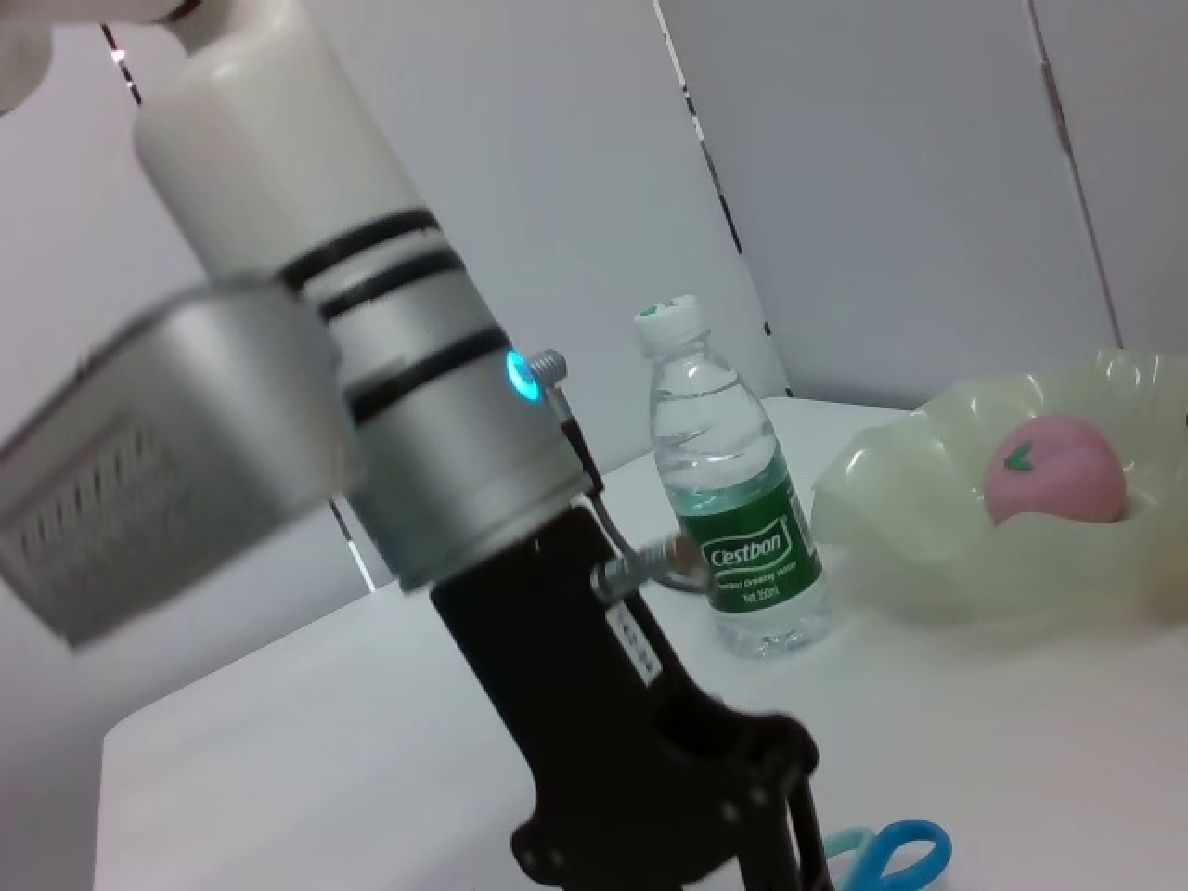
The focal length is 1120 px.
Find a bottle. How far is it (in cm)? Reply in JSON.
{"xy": [719, 459], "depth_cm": 52.1}
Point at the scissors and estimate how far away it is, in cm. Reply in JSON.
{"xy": [873, 849], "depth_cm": 38.2}
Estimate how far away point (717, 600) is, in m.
0.551
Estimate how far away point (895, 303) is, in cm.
80.2
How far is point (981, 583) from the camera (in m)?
0.496
